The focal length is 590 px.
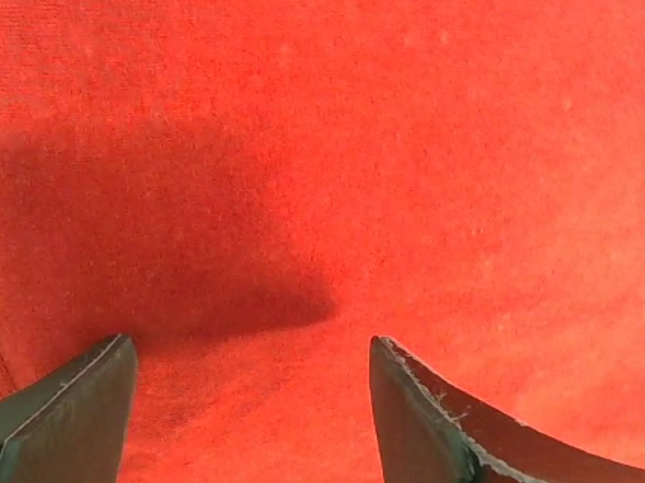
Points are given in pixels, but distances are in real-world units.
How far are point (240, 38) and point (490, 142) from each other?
0.07 metres

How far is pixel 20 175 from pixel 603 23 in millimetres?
149

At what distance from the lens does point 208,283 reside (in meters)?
0.15

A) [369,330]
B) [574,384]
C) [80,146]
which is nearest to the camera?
[80,146]

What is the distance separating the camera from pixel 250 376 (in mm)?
162

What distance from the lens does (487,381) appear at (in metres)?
0.20

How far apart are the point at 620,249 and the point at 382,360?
0.11 m

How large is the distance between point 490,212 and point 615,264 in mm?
59

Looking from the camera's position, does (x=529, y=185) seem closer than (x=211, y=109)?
No

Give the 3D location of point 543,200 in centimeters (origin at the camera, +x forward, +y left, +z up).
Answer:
(17.5, -6.4, 1.2)

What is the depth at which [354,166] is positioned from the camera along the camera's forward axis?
0.485 ft

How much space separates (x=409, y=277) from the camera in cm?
16.8

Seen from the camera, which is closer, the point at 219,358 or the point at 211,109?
the point at 211,109

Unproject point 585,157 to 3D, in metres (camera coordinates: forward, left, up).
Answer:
(0.174, -0.076, 0.024)

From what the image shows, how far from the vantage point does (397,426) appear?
117 mm

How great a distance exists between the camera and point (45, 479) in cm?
8.7

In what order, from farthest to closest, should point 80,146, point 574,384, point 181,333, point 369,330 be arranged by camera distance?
point 574,384, point 369,330, point 181,333, point 80,146

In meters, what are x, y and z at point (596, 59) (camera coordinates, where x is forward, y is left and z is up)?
(0.162, -0.073, 0.049)

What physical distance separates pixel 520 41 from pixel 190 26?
83mm

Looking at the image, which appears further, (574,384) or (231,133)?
(574,384)

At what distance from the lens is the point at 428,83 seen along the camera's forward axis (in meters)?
0.15

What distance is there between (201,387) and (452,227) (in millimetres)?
82

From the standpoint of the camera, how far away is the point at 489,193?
0.546 ft
